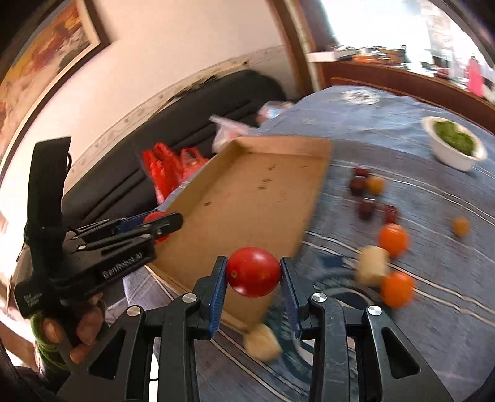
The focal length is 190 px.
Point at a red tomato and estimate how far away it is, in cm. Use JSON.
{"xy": [251, 271], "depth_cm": 10.1}
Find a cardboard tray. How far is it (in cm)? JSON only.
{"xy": [255, 196], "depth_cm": 29.0}
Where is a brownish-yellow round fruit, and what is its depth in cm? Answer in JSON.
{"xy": [375, 185], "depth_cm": 21.3}
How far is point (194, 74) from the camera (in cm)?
103.3
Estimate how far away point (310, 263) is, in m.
0.196
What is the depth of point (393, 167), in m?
0.240
